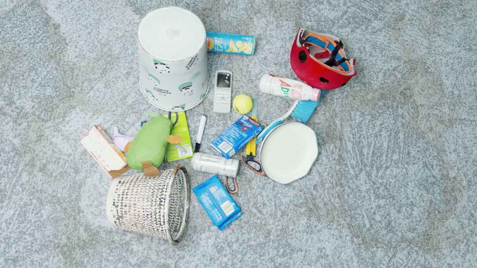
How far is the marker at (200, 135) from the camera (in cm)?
111.8
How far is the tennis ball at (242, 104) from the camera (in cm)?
112.9
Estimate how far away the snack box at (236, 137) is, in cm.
109.4
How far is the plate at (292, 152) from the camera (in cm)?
108.8
